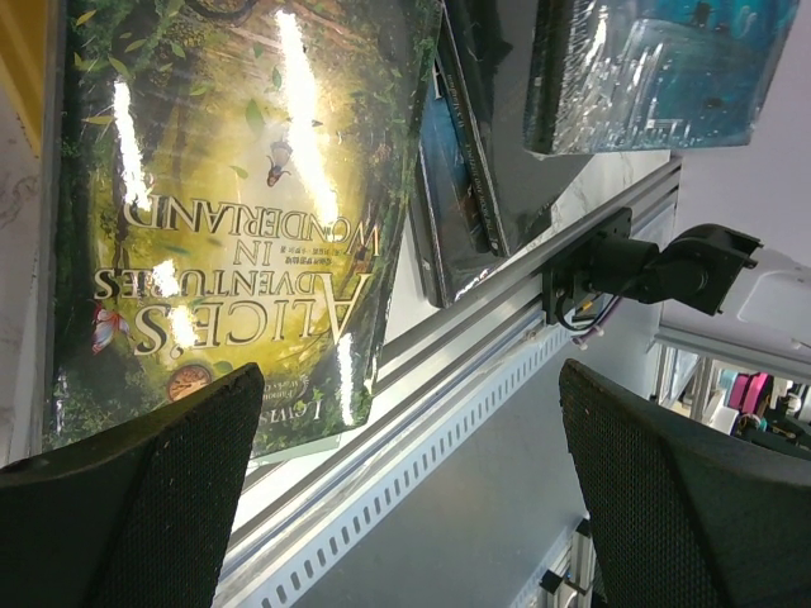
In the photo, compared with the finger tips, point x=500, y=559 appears lower.
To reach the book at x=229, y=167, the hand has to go left.
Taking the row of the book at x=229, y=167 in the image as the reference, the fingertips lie below it.
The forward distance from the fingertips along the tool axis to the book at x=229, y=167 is 6.9cm.
